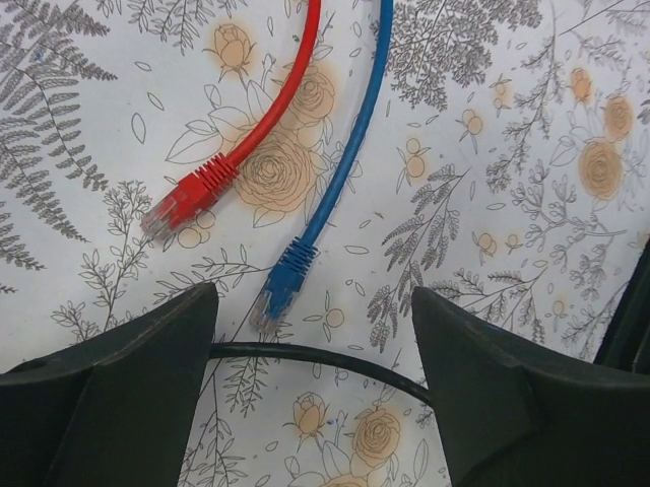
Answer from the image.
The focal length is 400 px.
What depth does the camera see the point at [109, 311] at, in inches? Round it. From the lens, the point at [109, 311] is about 6 inches away.
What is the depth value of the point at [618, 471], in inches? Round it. The distance between the camera and the point at [618, 471] comes out to 2 inches.
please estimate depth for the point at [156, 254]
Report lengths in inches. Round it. The distance from the camera to the point at [156, 254] is 7 inches.
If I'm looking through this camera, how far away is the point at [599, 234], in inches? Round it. Seen from the camera, the point at [599, 234] lies at a depth of 10 inches.
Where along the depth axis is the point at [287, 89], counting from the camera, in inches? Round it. The z-distance from the camera to the point at [287, 89] is 7 inches.
